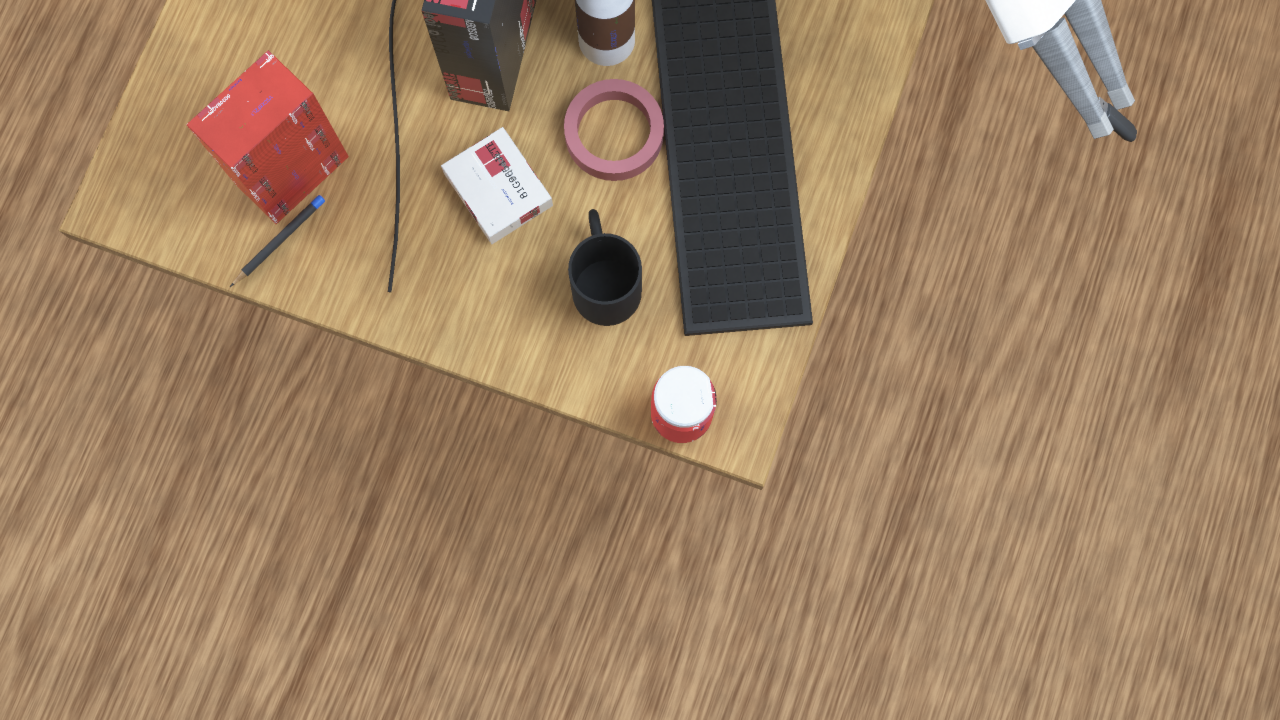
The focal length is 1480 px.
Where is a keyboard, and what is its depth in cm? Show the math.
Position in the image: (730, 166)
Edges: (668, 169), (793, 156)
Size in pixels = sqrt((793 - 668)^2 + (169 - 156)^2) = 126 px
Actual size ≈ 13.0 cm
Distance from the camera = focal length * actual size / size in pixels = 1480 * 13.0 / 126 = 152.7 cm
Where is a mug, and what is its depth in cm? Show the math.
Position in the image: (605, 276)
Edges: (605, 233), (605, 325)
Size in pixels = 325 - 233 = 92 px
Actual size ≈ 9.2 cm
Distance from the camera = focal length * actual size / size in pixels = 1480 * 9.2 / 92 = 148.0 cm
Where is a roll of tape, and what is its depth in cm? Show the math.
Position in the image: (606, 94)
Edges: (614, 79), (614, 180)
Size in pixels = 180 - 79 = 101 px
Actual size ≈ 10.9 cm
Distance from the camera = focal length * actual size / size in pixels = 1480 * 10.9 / 101 = 159.7 cm
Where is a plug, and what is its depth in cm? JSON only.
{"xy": [1119, 122], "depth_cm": 115.3}
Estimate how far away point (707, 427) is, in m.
1.448
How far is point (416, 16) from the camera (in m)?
1.570
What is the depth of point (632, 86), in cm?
152.8
